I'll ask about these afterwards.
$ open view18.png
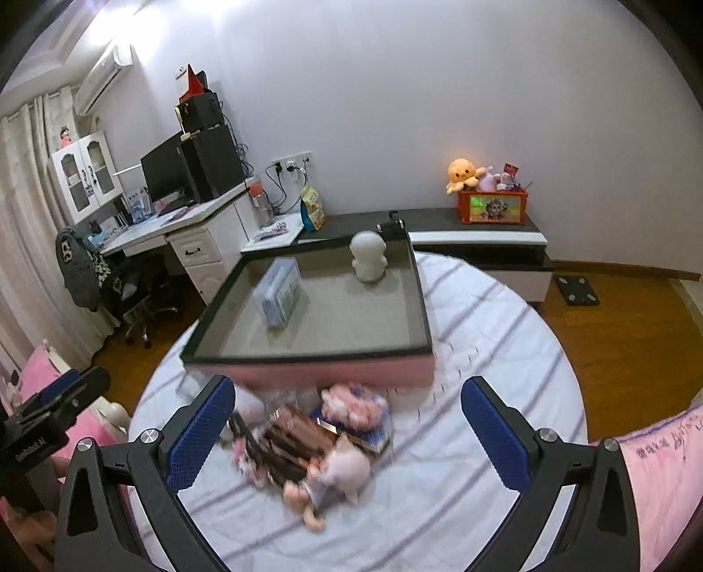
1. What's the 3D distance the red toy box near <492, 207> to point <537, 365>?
40.5in
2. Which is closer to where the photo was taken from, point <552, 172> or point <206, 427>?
Point <206, 427>
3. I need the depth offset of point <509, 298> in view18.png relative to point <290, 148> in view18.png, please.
-37.2in
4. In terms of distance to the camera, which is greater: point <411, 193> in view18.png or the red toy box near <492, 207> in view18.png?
Point <411, 193> in view18.png
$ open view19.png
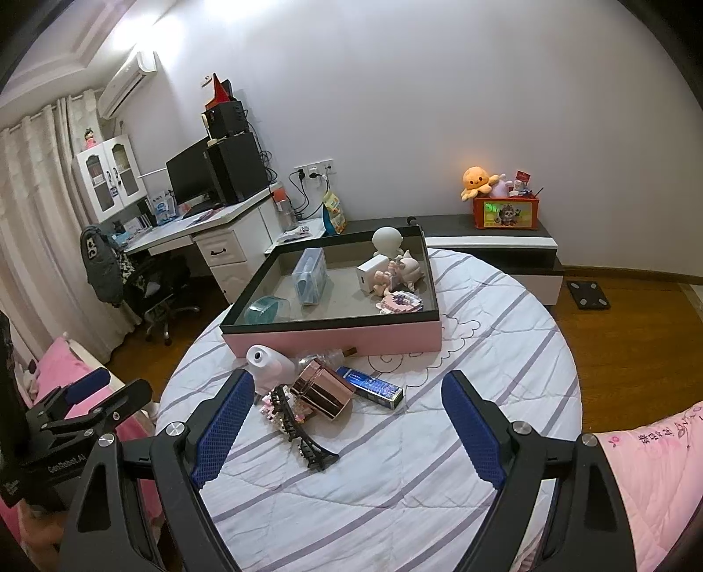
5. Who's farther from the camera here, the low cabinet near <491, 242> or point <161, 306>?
Point <161, 306>
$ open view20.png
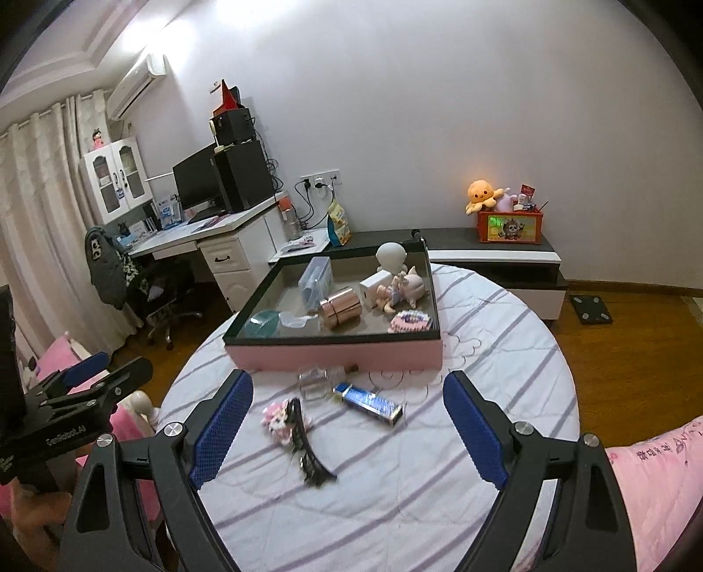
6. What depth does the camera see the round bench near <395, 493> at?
7.3in
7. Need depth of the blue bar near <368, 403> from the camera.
10.3in
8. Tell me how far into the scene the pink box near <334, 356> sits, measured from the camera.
11.9in
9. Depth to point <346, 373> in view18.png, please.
9.5in
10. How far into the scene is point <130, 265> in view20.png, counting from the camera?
56.8in
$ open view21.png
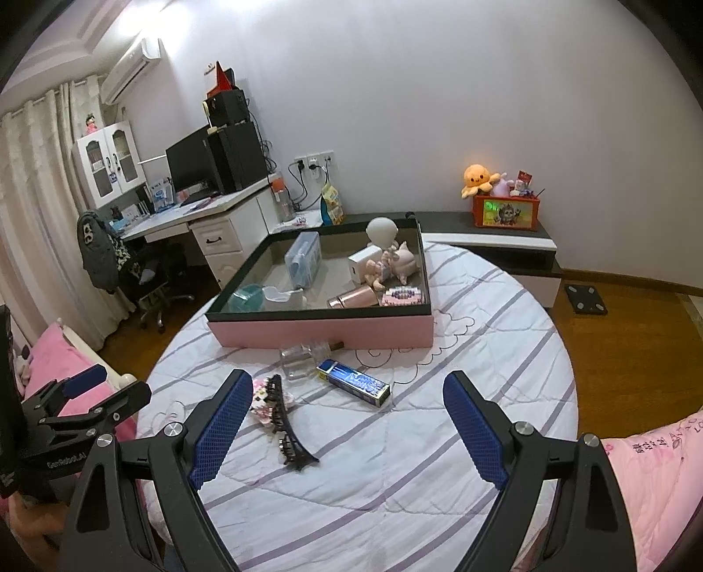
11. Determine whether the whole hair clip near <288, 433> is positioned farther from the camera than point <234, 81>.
Nope
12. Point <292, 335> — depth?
11.9in
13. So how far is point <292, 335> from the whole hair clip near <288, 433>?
4.6in
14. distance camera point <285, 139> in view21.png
51.6in
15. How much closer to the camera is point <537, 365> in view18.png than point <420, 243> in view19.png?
8.7in
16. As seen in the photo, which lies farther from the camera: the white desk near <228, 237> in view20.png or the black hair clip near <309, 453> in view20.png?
The white desk
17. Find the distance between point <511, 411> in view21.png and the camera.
7.6in
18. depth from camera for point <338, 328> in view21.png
11.1in
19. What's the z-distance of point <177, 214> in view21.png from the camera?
52.7in
